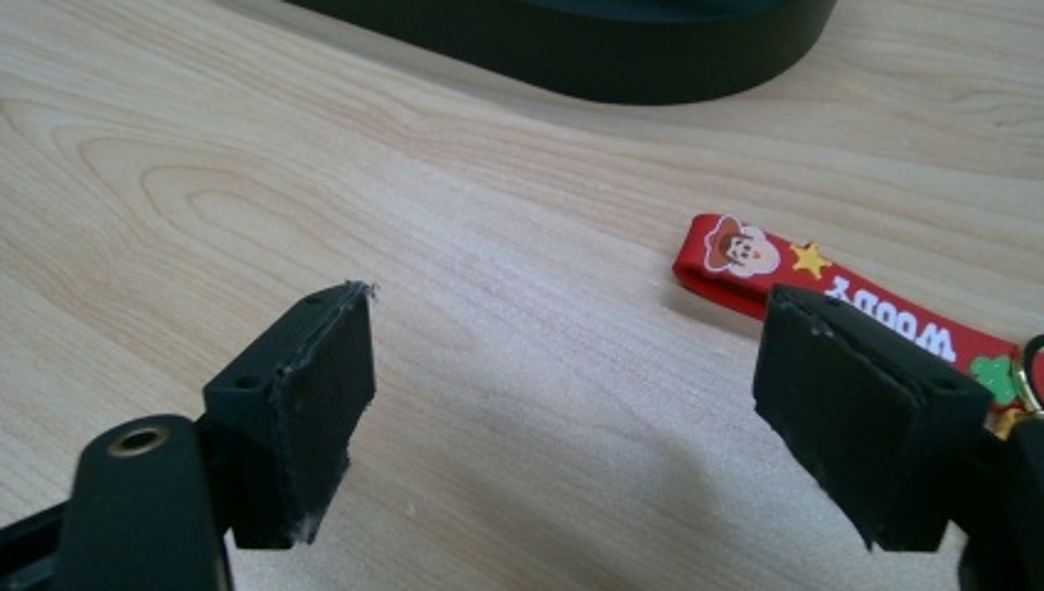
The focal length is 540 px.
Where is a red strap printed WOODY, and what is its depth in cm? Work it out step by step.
Position in the image: (734, 262)
Edge pixels: (685, 242), (1017, 368)
Span in pixels = sqrt((1017 - 685)^2 + (368 - 242)^2) = 355 px
True span ≈ 7.9 cm
Distance from the camera = focal length * true span / span in pixels = 540 * 7.9 / 355 = 12.0 cm
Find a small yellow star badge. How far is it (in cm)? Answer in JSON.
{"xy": [811, 259], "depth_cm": 12.8}
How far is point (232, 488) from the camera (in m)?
0.07
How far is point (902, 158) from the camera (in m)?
0.16
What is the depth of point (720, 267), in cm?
12.7
